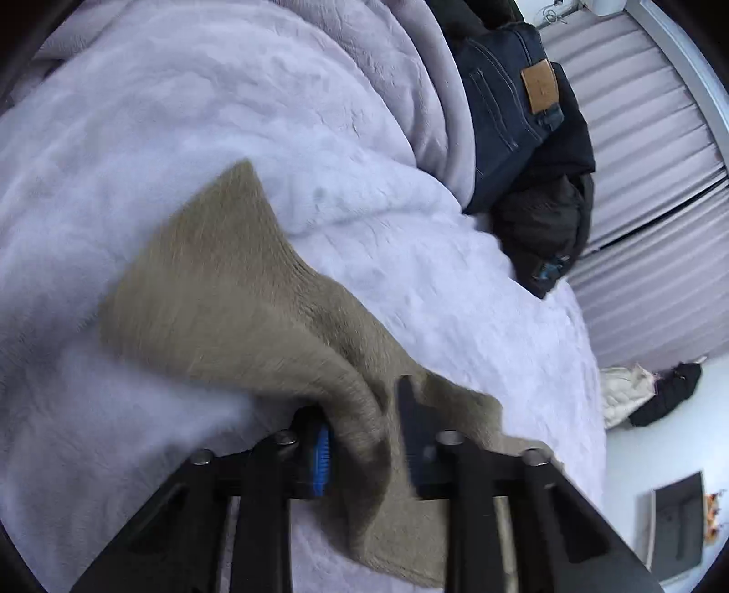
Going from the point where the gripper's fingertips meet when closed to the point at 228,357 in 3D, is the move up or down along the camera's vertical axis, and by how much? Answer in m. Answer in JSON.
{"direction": "up", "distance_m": 0.021}

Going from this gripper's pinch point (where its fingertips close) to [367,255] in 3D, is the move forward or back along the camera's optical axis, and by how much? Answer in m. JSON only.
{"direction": "forward", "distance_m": 0.042}

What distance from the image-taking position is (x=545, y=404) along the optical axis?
1.202 ft

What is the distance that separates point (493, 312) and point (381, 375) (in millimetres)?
237

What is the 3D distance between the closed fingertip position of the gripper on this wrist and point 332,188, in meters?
0.101

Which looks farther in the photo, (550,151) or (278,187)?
(550,151)

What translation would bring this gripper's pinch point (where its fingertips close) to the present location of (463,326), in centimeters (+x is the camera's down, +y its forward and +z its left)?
(-2.1, 10.1, -8.3)

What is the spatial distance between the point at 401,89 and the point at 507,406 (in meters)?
0.321

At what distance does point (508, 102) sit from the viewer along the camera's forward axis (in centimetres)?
25.4

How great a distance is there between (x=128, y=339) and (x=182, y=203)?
1.93 inches

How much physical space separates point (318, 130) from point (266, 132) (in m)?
0.039

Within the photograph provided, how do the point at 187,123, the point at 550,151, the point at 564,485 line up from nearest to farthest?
the point at 564,485, the point at 187,123, the point at 550,151

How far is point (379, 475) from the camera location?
96 millimetres

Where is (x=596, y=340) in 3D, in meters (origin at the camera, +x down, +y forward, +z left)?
(0.213, 1.520, -1.656)

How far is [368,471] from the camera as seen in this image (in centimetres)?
9.6

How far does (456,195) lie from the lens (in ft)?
1.152

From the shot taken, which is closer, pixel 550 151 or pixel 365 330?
pixel 365 330

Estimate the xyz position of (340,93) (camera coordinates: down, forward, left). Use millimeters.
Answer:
(-133, 134, 16)

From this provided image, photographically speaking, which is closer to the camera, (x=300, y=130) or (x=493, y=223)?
(x=300, y=130)

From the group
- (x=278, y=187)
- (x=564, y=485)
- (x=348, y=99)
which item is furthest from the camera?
(x=348, y=99)

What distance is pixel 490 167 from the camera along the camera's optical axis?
1.110 feet

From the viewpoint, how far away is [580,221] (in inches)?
15.56

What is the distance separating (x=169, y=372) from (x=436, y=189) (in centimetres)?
29.0

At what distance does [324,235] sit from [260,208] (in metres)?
0.060

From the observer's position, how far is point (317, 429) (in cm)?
8.5

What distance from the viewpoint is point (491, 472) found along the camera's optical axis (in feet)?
0.212

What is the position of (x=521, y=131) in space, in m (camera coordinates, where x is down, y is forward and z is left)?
(-0.259, 0.298, -0.222)
